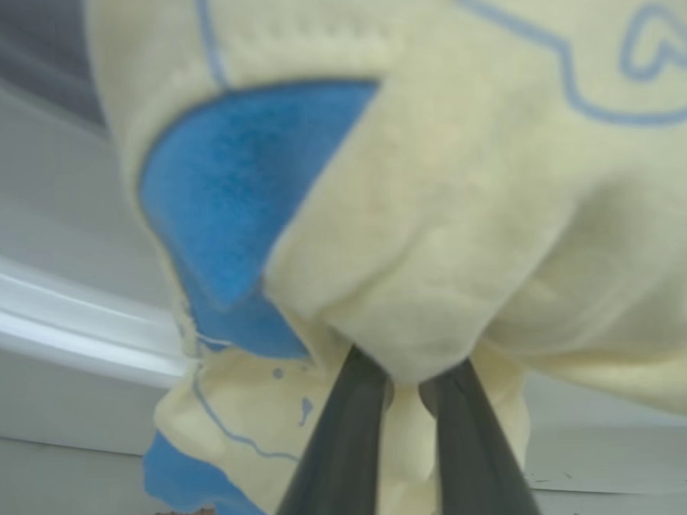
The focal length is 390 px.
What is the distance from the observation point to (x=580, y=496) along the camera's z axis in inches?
12.74

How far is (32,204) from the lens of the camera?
0.332ft

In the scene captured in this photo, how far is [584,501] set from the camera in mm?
321

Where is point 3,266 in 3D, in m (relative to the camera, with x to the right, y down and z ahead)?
(-0.095, 0.003, 0.121)

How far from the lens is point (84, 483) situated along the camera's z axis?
32.7 centimetres

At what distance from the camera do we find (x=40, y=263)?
121mm

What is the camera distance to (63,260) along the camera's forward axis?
0.390ft

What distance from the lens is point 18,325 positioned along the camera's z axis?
12.4cm

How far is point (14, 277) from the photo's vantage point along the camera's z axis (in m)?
0.123

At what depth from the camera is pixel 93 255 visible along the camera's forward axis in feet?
0.382

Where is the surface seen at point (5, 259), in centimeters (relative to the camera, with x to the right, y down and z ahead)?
(-9.4, 0.0, 12.0)

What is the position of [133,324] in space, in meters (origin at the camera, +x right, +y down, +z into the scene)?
(-0.066, 0.021, 0.134)
